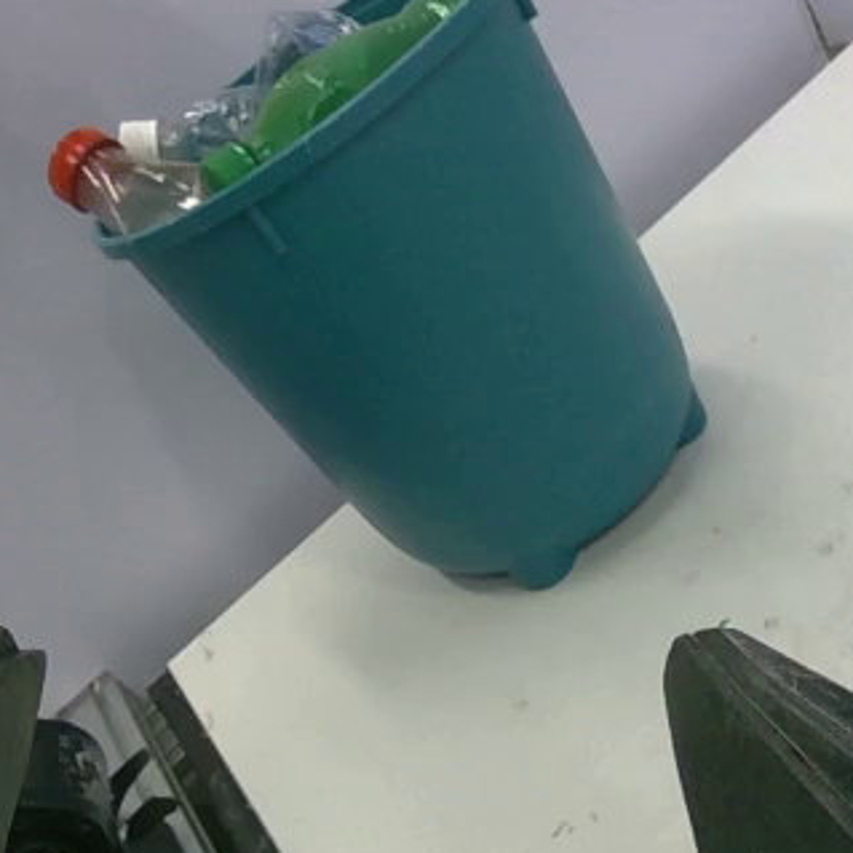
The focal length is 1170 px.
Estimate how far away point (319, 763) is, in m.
0.63
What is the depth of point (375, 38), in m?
0.50
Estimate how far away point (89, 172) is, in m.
0.58
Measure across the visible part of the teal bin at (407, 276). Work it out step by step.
Actual size ≈ 19.5 cm
Edge pixels: (294, 436), (594, 161)
Apparent size = √((594 − 294)² + (436 − 161)²) = 407 px
